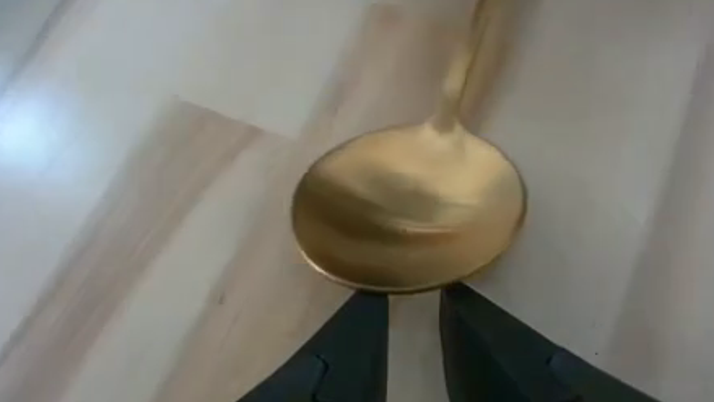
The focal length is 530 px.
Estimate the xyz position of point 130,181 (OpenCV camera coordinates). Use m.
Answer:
(-0.062, -0.005, 0.145)

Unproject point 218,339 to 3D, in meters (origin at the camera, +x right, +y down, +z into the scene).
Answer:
(-0.033, 0.033, 0.125)

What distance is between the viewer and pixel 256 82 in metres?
0.150

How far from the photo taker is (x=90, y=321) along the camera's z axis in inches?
5.17

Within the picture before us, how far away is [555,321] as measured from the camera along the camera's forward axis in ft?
0.374

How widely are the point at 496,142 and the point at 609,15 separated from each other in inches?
1.92

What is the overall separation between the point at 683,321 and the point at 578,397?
67mm

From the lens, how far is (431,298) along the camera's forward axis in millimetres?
120

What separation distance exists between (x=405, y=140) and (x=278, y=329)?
0.054 metres

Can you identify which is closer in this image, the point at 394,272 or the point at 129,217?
the point at 394,272

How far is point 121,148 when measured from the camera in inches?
5.88

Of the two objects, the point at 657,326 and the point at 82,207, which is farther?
the point at 82,207

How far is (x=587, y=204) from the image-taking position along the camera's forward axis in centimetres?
12.2

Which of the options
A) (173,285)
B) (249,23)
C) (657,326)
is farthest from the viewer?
(249,23)

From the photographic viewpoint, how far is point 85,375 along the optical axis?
0.126 m

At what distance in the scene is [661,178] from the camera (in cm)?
12.2

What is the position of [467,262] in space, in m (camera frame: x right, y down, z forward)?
(0.024, 0.014, 0.115)

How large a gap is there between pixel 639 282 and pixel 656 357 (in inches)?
0.63

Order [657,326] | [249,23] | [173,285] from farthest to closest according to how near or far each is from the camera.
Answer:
[249,23], [173,285], [657,326]

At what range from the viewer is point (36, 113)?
159mm

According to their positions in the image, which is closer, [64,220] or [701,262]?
[701,262]

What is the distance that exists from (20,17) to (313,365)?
17.1 centimetres

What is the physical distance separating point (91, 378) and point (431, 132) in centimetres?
10.2
